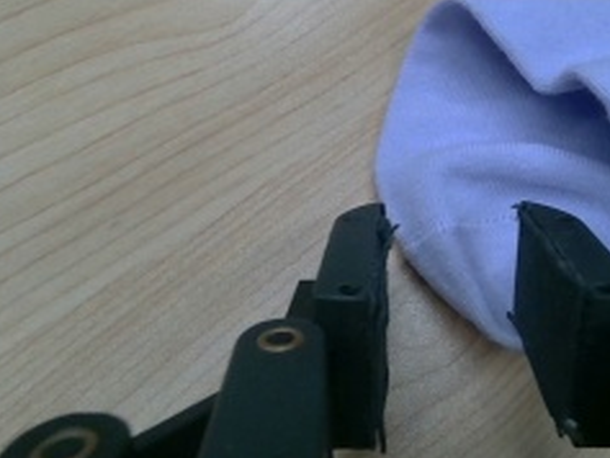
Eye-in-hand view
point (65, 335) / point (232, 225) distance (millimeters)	39
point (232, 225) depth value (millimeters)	127
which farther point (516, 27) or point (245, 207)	point (245, 207)
